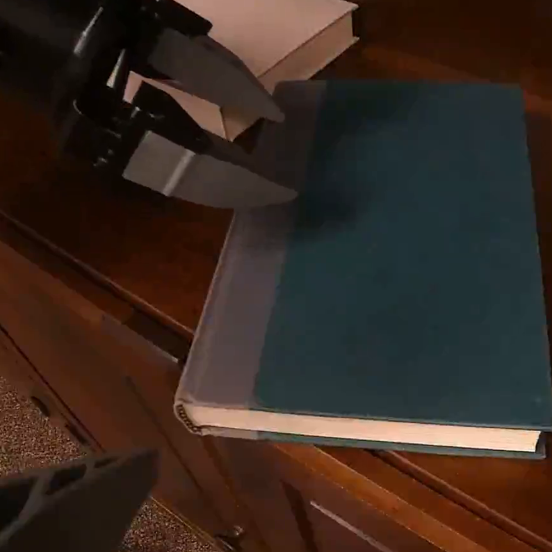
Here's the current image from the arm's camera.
1. If the camera pans right, will the blue book drift toward the middle of the frame?
Yes.
2. After a vertical flip of this frame, where would the blue book appear: left or right?
Right.
